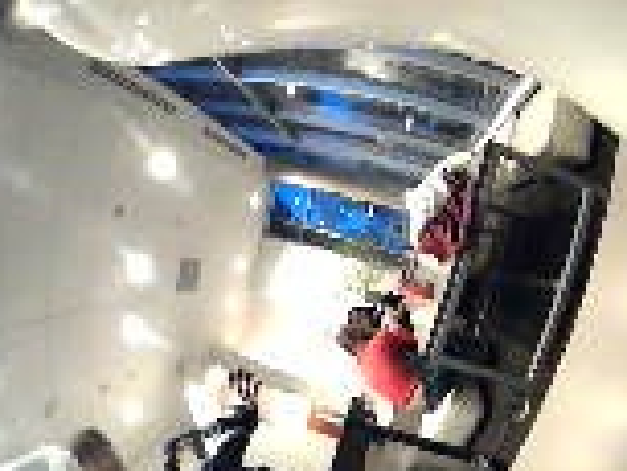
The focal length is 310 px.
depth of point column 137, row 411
About 384 cm.
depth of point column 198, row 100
About 465 cm.
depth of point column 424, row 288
About 140 cm.
